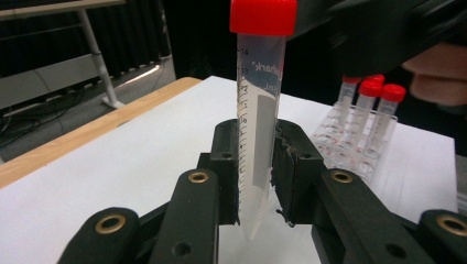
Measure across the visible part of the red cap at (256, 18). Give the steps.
True size: about 1.8 cm
Edges: (230, 18), (295, 18)
Apparent size = 295 - 230 = 65 px
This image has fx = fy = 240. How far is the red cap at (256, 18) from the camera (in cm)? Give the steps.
Depth = focal length * true size / apparent size = 240 * 1.8 / 65 = 6.6 cm
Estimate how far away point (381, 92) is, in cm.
25.7
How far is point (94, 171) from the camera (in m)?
0.346
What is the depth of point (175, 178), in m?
0.330
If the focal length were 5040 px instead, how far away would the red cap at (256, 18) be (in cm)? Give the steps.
Depth = focal length * true size / apparent size = 5040 * 1.8 / 65 = 139.6 cm
